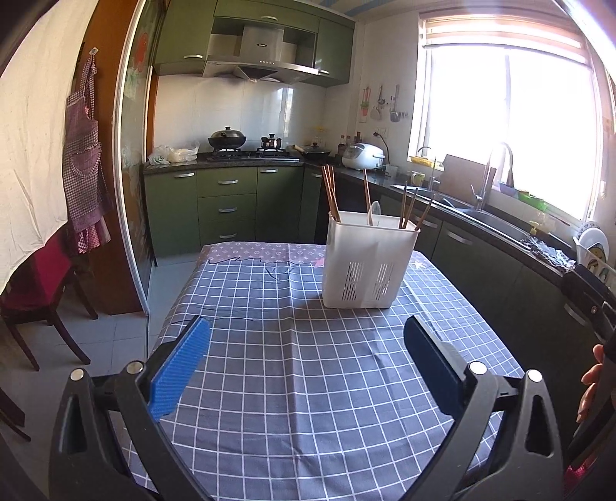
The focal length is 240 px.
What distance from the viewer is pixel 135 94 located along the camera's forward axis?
0.919 meters

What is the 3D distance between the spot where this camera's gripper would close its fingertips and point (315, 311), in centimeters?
27.2

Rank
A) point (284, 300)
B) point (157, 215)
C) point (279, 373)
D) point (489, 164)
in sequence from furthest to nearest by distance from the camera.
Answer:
1. point (157, 215)
2. point (489, 164)
3. point (284, 300)
4. point (279, 373)

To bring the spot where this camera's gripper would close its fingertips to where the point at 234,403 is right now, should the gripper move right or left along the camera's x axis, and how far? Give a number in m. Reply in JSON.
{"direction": "left", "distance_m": 0.083}

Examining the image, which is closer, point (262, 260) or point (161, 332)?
point (161, 332)

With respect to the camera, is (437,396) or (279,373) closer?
(437,396)

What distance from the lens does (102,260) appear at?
0.956 meters

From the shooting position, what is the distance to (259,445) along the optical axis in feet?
0.603

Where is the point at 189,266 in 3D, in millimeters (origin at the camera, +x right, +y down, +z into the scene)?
(-927, 106, 1727)

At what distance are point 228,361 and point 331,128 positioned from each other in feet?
7.798

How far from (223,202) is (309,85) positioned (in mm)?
1547

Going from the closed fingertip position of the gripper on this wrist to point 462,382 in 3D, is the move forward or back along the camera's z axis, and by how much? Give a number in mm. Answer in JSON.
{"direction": "back", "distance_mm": 74}

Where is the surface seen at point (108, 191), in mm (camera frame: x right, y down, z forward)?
(-955, -297, 819)

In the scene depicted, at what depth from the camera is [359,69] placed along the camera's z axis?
1711mm

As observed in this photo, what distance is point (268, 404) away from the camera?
0.233m

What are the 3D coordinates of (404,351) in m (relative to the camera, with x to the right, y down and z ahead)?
(0.152, 0.152, 0.322)

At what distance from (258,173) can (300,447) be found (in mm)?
1768

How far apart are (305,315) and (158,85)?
2247 millimetres

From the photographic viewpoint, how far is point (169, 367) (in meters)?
0.070

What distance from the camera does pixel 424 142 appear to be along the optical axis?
1.509 meters

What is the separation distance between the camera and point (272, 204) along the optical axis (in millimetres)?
1907

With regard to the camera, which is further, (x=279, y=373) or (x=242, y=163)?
(x=242, y=163)

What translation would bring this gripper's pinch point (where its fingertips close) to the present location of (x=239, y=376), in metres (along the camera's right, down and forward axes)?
(-0.085, 0.122, 0.133)

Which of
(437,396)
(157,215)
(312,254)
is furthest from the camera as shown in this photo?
(157,215)

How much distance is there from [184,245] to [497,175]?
2264 millimetres

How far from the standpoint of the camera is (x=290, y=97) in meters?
2.013

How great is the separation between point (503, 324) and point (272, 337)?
882 mm
